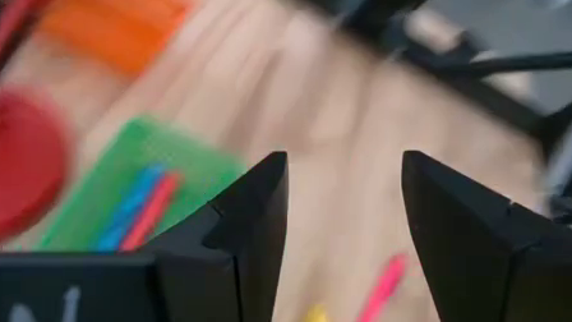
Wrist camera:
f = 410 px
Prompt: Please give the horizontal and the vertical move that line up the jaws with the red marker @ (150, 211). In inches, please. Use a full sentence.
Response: Lining up the fingers on the red marker @ (150, 211) means moving them 6.0 inches left and 6.3 inches down.

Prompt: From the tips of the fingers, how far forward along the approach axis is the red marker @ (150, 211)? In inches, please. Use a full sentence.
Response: Depth-wise, along the approach, the red marker @ (150, 211) lies in front of the fingers by 8.3 inches.

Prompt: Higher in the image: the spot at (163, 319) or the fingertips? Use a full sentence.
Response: In the image, the fingertips appear higher than the spot at (163, 319).

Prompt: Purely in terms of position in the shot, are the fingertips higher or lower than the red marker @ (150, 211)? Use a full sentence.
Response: In the shot, the fingertips appear higher than the red marker @ (150, 211).

